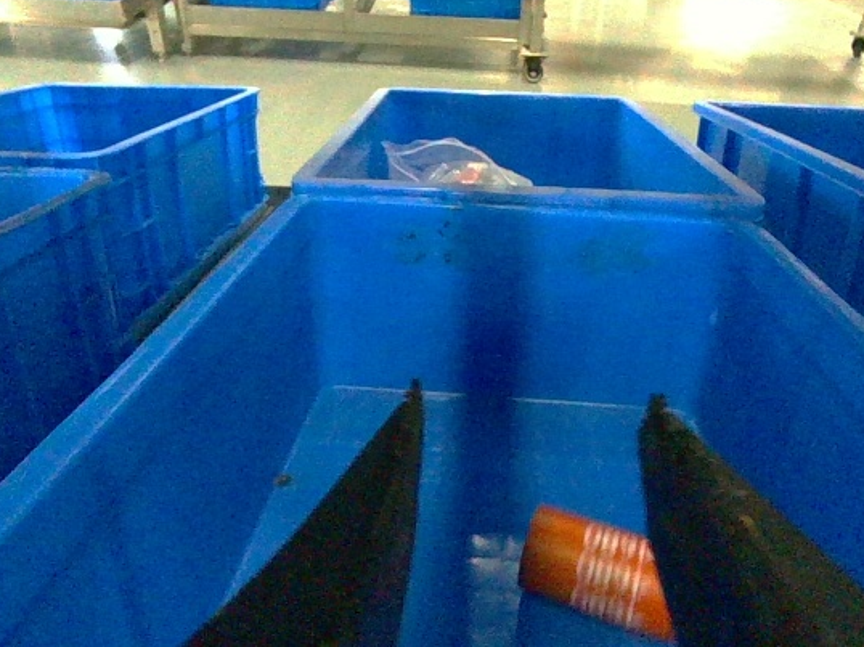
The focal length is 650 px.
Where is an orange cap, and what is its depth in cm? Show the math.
Pixel: (601, 569)
Endpoints: (589, 613), (621, 529)
Size in pixels = sqrt((621 - 589)**2 + (613 - 529)**2) = 90 px
Real size ~ 4.4 cm
Distance = focal length * real size / size in pixels = 650 * 4.4 / 90 = 31.8 cm
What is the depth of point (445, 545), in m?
0.374
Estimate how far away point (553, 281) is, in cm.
45.9
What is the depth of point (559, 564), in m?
0.326
